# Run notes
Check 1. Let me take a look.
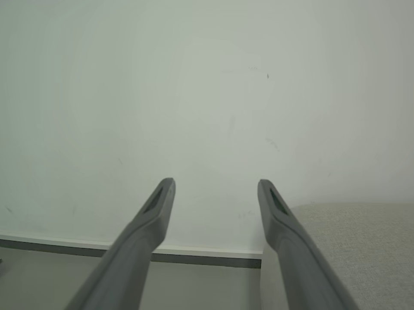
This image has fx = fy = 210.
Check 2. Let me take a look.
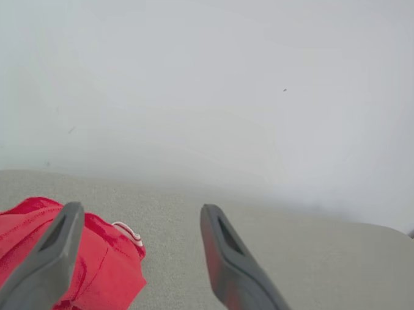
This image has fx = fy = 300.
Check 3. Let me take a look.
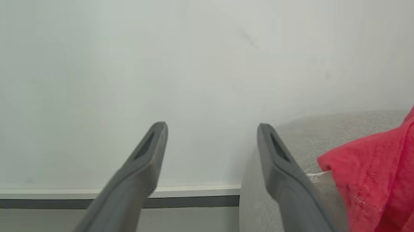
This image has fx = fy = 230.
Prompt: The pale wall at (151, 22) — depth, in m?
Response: approx. 0.401 metres

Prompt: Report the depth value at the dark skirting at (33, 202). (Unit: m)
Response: approx. 0.622 metres

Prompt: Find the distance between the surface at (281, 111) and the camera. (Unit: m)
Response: approx. 0.479 metres

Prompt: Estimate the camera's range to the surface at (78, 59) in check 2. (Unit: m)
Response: approx. 0.447 metres

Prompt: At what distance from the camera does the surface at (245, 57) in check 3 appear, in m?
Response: approx. 0.425 metres

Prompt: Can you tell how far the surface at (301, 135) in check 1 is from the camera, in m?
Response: approx. 0.528 metres

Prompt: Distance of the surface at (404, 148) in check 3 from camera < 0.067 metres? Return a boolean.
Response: false

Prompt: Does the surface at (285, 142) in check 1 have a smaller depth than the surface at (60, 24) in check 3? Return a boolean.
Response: false

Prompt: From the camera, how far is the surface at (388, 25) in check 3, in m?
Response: approx. 0.389 metres

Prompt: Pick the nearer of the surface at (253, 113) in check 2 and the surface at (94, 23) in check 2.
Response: the surface at (94, 23) in check 2

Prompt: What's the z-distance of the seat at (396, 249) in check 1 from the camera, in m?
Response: approx. 0.272 metres

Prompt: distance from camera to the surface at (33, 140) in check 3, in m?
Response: approx. 0.528 metres

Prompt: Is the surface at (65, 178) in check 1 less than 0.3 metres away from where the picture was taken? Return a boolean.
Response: false

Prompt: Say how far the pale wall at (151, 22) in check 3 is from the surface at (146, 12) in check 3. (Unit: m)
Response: approx. 0.017 metres

